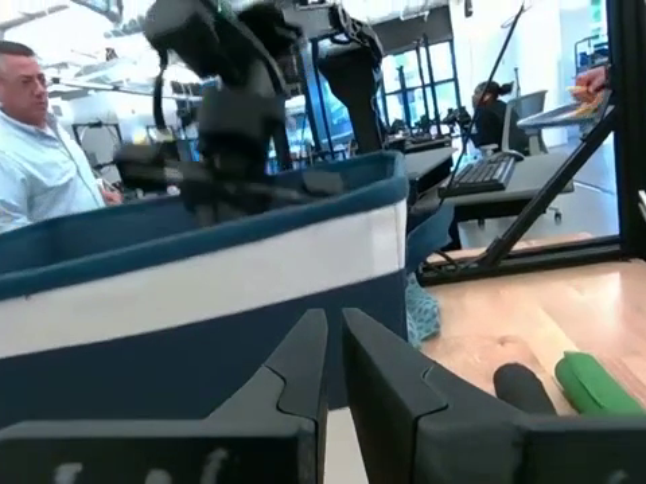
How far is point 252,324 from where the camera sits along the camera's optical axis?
0.181m

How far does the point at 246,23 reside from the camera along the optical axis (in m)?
0.371

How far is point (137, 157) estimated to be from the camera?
335 mm

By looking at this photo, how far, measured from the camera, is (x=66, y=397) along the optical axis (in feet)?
0.660

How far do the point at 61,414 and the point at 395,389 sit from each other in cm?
20.9

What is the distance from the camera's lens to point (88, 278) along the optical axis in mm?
171

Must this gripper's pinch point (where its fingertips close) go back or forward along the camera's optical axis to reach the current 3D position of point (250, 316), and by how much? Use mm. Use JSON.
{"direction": "forward", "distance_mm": 70}

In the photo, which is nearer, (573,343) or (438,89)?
(573,343)

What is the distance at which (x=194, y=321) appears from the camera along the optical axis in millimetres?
181

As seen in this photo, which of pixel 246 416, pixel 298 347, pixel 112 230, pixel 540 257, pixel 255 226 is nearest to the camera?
pixel 246 416

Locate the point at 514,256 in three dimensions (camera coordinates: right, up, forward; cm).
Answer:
(33.1, -2.5, 78.4)

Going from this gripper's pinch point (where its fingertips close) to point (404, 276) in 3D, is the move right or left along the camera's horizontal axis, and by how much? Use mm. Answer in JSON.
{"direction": "right", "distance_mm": 32}

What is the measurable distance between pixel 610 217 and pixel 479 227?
330 millimetres

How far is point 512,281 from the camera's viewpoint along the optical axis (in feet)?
2.407

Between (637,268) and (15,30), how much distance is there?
5.253 m

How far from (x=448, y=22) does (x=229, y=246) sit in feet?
16.005

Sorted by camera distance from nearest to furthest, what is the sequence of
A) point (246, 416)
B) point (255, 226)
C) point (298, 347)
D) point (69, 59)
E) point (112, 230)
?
point (246, 416), point (298, 347), point (255, 226), point (112, 230), point (69, 59)

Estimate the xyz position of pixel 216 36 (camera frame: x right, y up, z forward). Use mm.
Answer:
(-84, 159, 333)

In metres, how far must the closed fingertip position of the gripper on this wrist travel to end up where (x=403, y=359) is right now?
0.035

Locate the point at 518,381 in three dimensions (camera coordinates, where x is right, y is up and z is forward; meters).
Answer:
(0.177, -0.127, 0.409)

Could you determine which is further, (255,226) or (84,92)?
(84,92)

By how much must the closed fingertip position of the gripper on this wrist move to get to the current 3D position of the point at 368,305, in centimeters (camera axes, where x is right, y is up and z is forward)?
(1.7, -0.6, 6.9)

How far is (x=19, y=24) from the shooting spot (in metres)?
4.011

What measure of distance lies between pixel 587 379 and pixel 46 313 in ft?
1.378

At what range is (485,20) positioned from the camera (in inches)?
171.43

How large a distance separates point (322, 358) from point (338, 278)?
0.099m
